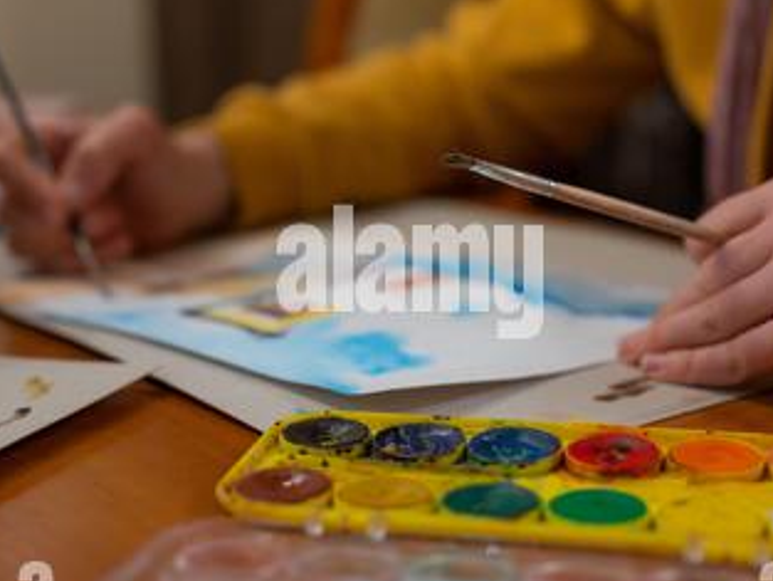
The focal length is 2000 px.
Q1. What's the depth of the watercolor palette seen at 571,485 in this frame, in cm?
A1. 63.4 centimeters.

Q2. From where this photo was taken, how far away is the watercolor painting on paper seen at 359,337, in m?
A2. 0.773 meters.

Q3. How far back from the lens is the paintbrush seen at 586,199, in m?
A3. 0.695 meters.

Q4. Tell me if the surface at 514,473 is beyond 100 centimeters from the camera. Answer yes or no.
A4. No.

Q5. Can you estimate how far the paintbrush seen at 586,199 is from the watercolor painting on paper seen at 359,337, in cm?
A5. 12.3 centimeters.

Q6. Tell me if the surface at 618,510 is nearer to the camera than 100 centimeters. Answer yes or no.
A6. Yes.

